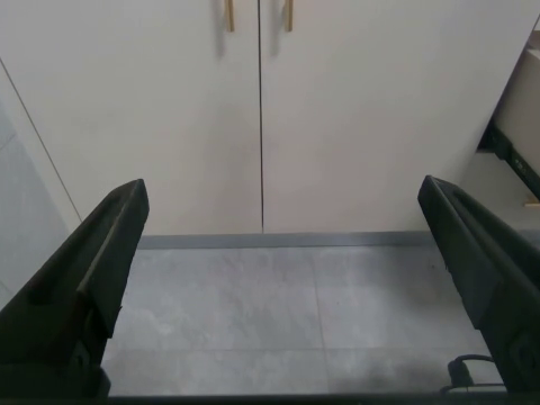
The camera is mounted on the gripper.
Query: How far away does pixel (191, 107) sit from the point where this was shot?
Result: 64.8 centimetres.
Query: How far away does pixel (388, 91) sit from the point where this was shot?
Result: 63.9 centimetres.
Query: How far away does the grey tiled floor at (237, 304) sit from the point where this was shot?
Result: 88.3 centimetres.
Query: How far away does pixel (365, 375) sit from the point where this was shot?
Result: 76.4 centimetres.
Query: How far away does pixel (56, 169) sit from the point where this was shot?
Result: 72.7 centimetres.
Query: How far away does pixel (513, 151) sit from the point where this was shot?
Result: 64.8 centimetres.
